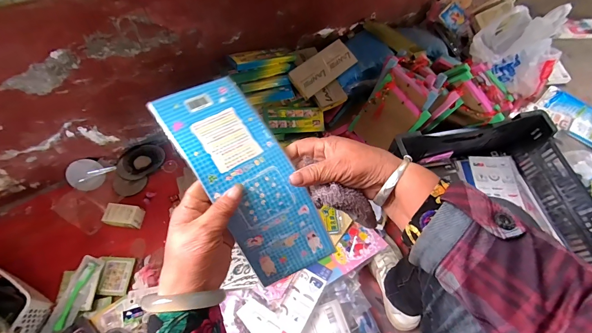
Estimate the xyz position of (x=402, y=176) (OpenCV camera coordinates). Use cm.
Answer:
(10.9, 1.0, 30.6)

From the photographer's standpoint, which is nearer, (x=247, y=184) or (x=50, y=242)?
(x=247, y=184)

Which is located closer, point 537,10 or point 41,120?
point 41,120

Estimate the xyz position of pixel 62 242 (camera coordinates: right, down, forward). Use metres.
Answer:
(-0.630, 0.206, 0.808)

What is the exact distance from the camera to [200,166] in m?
0.30

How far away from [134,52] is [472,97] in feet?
2.69

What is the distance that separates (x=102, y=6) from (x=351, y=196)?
0.60 metres

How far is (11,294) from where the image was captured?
0.70 meters

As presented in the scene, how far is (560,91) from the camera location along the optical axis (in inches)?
40.69

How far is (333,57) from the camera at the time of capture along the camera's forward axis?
88.9 centimetres

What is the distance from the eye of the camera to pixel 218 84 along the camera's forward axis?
357 millimetres

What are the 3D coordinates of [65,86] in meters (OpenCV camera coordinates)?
(-0.512, -0.176, 0.664)

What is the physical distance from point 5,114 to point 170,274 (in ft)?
2.18

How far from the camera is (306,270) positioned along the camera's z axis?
27.93 inches

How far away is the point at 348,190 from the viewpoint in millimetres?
324

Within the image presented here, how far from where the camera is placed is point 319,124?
2.893ft

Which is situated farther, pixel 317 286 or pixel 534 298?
pixel 317 286

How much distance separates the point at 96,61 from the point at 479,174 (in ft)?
3.29

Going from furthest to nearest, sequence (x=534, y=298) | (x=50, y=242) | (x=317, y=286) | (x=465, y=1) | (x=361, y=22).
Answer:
(x=465, y=1) → (x=361, y=22) → (x=50, y=242) → (x=317, y=286) → (x=534, y=298)

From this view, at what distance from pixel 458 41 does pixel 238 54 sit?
75.4cm

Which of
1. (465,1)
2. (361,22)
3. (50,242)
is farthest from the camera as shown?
(465,1)

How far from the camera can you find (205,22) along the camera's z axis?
707 millimetres

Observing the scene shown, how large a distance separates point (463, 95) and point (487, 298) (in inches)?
24.97
